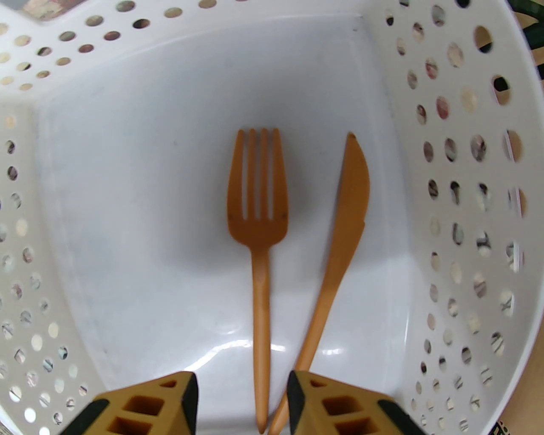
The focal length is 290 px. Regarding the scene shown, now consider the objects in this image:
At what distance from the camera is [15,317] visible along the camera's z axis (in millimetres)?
97

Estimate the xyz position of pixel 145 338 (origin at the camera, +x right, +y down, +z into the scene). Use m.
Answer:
(-0.054, 0.064, 0.137)

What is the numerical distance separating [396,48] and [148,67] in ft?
0.36

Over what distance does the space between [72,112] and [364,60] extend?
14.5 centimetres

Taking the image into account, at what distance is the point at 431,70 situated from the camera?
0.07 metres

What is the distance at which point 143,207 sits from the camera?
0.408ft

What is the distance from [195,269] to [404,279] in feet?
0.33

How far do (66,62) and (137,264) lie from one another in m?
0.11

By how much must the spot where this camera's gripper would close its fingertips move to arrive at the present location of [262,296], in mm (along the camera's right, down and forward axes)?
(5, -15, 34)

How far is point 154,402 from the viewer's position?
0.06 m

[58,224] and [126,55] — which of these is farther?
[58,224]

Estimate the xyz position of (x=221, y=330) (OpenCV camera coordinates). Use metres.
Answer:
(-0.012, 0.054, 0.132)

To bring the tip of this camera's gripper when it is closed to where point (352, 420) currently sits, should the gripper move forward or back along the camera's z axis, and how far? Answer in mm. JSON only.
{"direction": "back", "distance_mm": 38}

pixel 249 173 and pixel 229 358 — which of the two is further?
pixel 229 358

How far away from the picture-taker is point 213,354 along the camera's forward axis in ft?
0.44

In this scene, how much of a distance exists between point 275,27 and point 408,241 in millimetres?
113

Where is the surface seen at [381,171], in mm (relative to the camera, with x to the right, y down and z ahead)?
(59, -21, 112)

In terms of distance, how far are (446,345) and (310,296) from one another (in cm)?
6.9

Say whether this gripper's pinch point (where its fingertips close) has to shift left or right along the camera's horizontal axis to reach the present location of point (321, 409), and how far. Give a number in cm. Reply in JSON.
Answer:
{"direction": "right", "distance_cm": 1.7}

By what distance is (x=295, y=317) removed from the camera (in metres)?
0.13

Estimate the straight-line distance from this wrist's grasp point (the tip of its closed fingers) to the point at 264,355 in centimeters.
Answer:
4.5

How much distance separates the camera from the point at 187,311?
5.18 inches

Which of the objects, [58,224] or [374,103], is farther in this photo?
[58,224]

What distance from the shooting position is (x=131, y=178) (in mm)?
123

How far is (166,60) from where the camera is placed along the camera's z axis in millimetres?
111
